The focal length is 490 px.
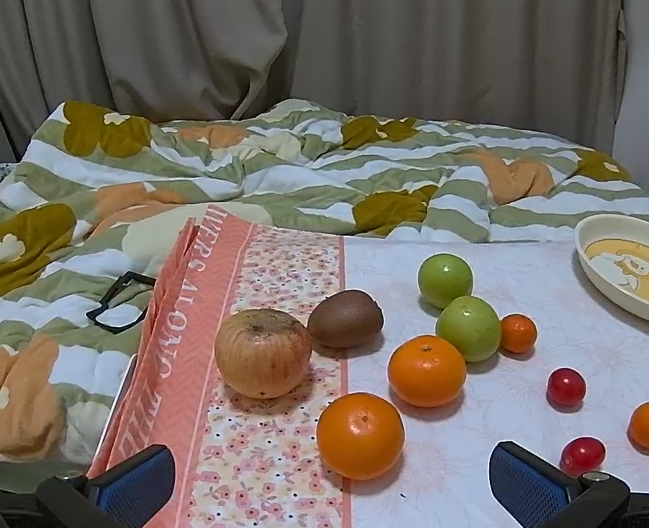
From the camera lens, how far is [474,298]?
39.7 centimetres

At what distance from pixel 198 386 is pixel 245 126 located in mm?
1119

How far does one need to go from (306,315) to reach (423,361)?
0.145 metres

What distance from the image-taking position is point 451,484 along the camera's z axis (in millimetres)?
305

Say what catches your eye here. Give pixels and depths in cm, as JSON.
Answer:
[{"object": "rumpled flowered quilt", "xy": [4, 286], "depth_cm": 83.1}]

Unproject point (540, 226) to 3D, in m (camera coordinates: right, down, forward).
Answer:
(0.459, -0.092, 0.981)

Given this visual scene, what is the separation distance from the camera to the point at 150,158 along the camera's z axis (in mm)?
1106

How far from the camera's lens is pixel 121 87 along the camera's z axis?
1.421 metres

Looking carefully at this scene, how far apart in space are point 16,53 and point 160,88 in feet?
1.884

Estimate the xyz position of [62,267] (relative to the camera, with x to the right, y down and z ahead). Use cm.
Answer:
(-51.6, -0.8, 87.4)

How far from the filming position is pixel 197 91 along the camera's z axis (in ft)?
4.801

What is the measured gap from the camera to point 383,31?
1454 millimetres

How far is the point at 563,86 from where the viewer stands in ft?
4.971

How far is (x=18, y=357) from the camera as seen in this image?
2.255 ft

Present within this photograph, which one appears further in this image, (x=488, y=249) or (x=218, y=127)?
(x=218, y=127)

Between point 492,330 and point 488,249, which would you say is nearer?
point 492,330

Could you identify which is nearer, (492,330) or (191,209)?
(492,330)

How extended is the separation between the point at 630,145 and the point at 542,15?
1.695ft
